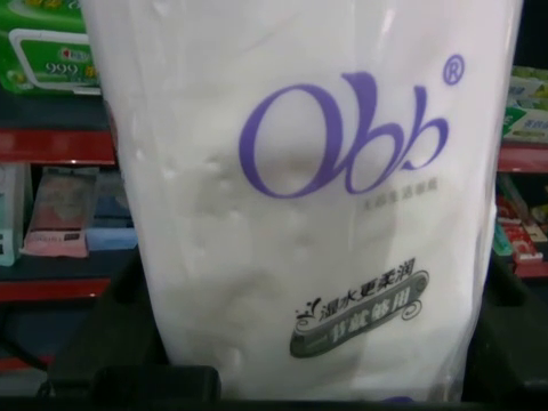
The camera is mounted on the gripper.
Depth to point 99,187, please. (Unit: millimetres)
818 mm.
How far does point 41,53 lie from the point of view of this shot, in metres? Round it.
0.38 m.
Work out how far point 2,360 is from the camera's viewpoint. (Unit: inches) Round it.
39 in.
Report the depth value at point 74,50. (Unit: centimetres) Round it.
37 cm.
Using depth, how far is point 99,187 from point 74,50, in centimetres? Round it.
49 cm.
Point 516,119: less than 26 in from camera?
Yes.
